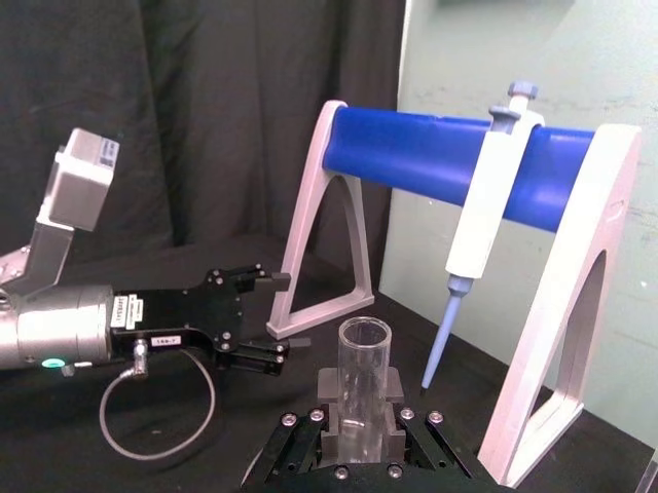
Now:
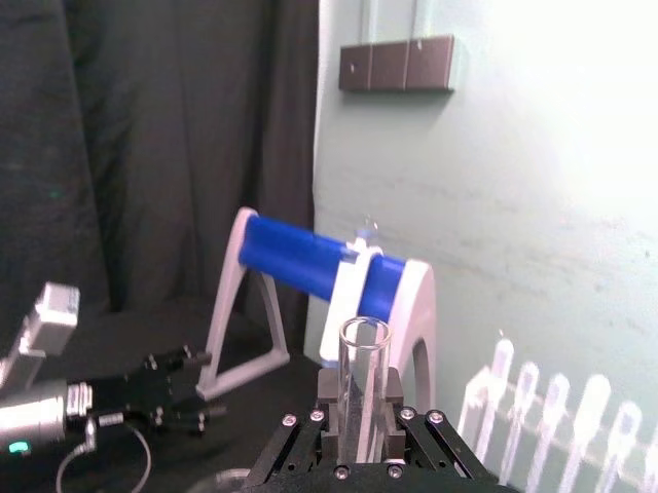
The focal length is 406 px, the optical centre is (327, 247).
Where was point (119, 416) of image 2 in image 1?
[176, 339]
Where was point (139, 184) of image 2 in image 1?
[203, 99]
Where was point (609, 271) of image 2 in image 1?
out of view
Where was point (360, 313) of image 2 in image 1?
[507, 216]
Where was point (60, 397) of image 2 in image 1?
[102, 305]
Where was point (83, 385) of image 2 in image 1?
[133, 297]
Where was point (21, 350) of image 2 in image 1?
[40, 221]
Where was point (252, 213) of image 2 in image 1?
[340, 104]
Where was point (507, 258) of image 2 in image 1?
out of view
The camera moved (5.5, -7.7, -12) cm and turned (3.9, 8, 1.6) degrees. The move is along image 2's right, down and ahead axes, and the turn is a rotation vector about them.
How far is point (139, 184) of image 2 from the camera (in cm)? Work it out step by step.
Same point in image 1: (203, 99)
Lens distortion: small
Corrected for the turn = (203, 99) rotated by (-3.9, -8, -1.6) degrees = (138, 127)
Parallax in y = 127 − 184 = -57 px
Pixels from centre = 127 − 247 = -120 px
Depth = (focal length × move down − pixels from centre × move ahead) / parallax = (406 × (-7.7) − (-120) × (-12)) / (-57) = (-3126.2 − 1440) / (-57) = -4566.2 / (-57) = 80.1 cm
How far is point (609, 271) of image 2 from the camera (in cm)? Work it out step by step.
Same point in image 1: out of view, so can't triangulate
Depth ≈ 62.8 cm
